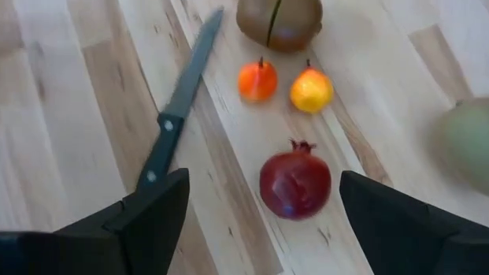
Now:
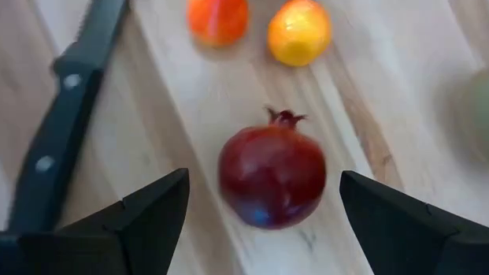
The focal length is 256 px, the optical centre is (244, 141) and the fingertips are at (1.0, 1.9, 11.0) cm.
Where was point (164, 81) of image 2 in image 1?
[222, 125]
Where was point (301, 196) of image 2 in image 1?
[314, 196]
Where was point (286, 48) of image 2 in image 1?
[302, 101]
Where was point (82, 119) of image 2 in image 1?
[173, 149]
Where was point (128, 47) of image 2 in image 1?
[199, 105]
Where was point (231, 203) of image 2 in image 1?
[267, 203]
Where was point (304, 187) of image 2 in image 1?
[316, 191]
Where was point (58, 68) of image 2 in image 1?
[160, 119]
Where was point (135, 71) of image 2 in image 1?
[204, 118]
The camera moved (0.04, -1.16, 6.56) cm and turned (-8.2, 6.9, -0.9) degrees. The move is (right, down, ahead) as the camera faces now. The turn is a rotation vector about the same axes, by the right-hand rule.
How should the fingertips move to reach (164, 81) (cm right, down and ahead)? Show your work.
Same point in image 1: (222, 125)
Lens distortion: small
Corrected for the turn = (222, 125) rotated by (8.2, -6.9, 0.9) degrees = (190, 86)
Parallax in x = 190 − 164 = 26 px
Pixels from centre = 190 − 244 = -54 px
Depth = (focal length × move right − pixels from centre × move ahead) ÷ parallax = (256 × 0.04 − (-54) × 6.56) ÷ 26 = (10.24 − (-354.24)) ÷ 26 = 364.48 ÷ 26 = 14.0 cm
Right of the camera = (x − centre x) × depth ÷ focal length = (164 − 244) × 14.0 ÷ 256 = -4.4 cm
Down from the camera = (y − centre y) × depth ÷ focal length = (81 − 141) × 14.0 ÷ 256 = -3.3 cm
Offset = (right, down, depth) − fingertips = (-4.4, -3.3, 14.0) − (1.0, 1.9, 11.0) = (-5.4, -5.2, 3.0) cm
Between the fingers? no
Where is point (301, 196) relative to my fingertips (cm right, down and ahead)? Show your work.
Same point in image 1: (314, 196)
Lens distortion: small
Corrected for the turn = (314, 196) rotated by (8.2, -6.9, 0.9) degrees = (280, 158)
Parallax in y = 158 − 196 = -38 px
Pixels from centre = 158 − 141 = 17 px
Depth = (focal length × move down − pixels from centre × move ahead) ÷ parallax = (256 × (-1.16) − 17 × 6.56) ÷ (-38) = (-296.96 − 111.52) ÷ (-38) = -408.48 ÷ (-38) = 10.7 cm
Right of the camera = (x − centre x) × depth ÷ focal length = (301 − 244) × 10.7 ÷ 256 = 2.4 cm
Down from the camera = (y − centre y) × depth ÷ focal length = (196 − 141) × 10.7 ÷ 256 = 2.3 cm
Offset = (right, down, depth) − fingertips = (2.4, 2.3, 10.7) − (1.0, 1.9, 11.0) = (1.4, 0.4, -0.3) cm
Between the fingers? yes
